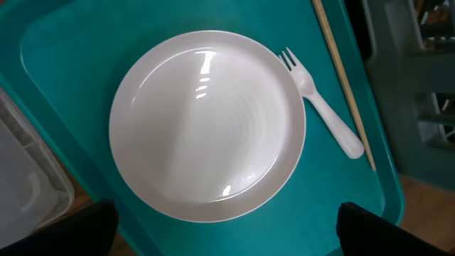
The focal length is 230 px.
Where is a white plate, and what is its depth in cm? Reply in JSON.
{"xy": [207, 129], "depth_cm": 23.5}
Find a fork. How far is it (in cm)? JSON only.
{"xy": [348, 141], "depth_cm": 26.3}
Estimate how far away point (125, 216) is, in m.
0.24
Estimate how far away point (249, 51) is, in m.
0.21
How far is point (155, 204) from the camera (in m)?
0.23
